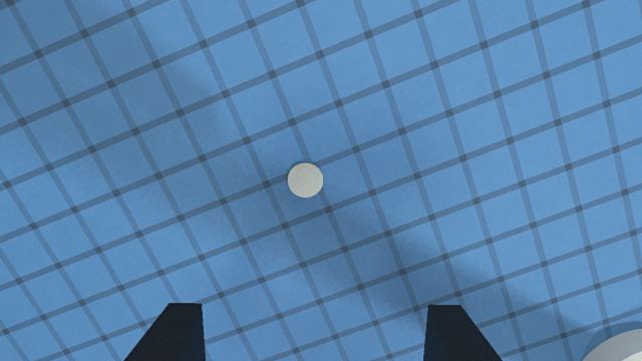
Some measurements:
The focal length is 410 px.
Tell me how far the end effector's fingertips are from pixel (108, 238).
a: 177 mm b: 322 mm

a

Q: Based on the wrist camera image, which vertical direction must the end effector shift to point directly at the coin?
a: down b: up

b

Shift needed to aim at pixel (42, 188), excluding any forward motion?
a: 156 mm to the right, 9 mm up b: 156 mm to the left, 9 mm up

b

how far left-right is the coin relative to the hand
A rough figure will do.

6 mm to the left

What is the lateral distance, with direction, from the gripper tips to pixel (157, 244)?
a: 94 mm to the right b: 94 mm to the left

b

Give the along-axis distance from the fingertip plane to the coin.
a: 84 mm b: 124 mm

b

